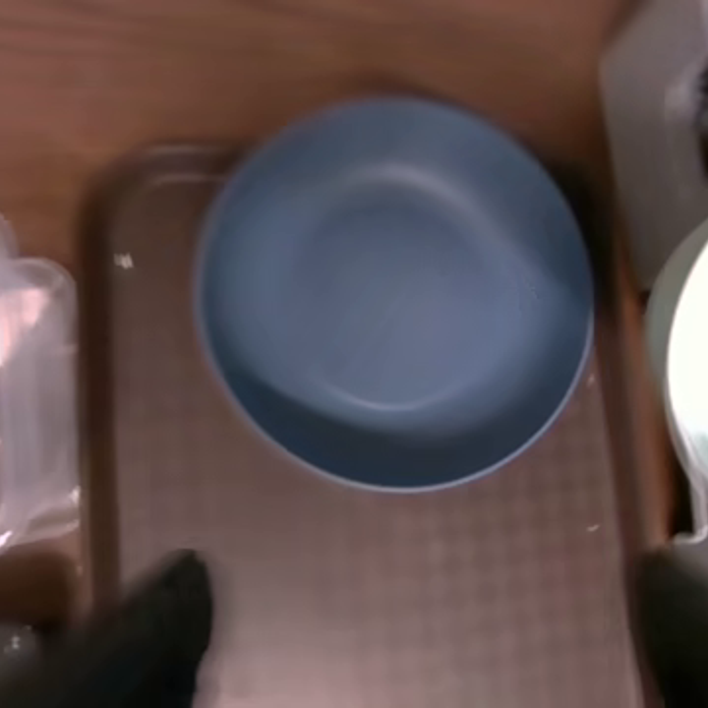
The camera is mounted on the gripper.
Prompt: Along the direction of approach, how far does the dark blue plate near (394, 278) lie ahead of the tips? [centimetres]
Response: 27.7 centimetres

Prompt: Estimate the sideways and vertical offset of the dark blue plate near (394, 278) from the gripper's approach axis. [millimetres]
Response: 14 millimetres left and 49 millimetres down

